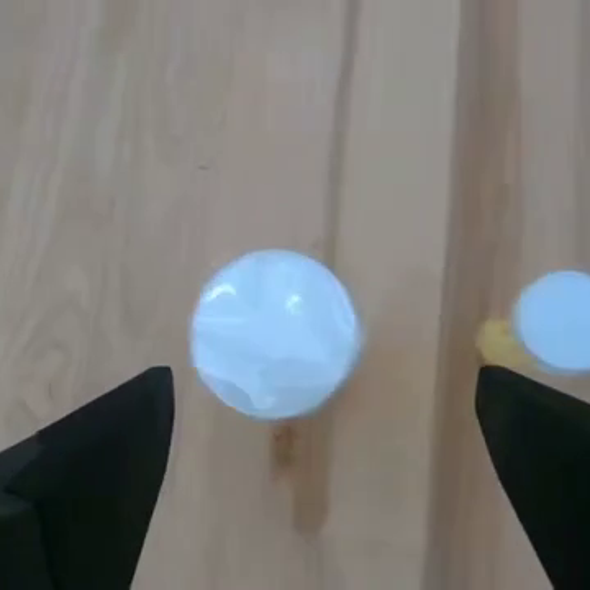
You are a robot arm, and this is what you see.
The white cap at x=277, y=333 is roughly 0.045 metres across.
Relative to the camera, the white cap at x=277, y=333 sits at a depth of 0.142 metres.
